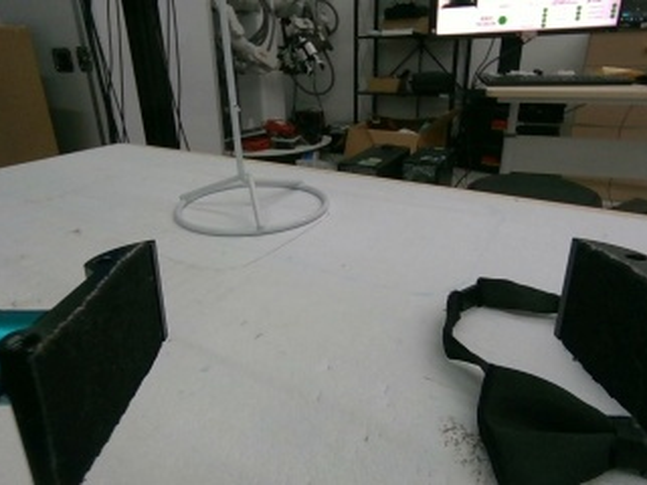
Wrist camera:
<question>Could you estimate how far point (83, 197) is from the camera? Give it in meters.</question>
<answer>0.45</answer>
<question>Need depth of point (461, 55) from the camera. Give it in meters.</question>
<answer>2.93</answer>
<question>Distance between point (455, 237) and point (617, 61) please
Give it in meters.</question>
<answer>2.25</answer>
<question>I'd like the distance from the camera to point (617, 61). Give it in meters.</question>
<answer>2.02</answer>
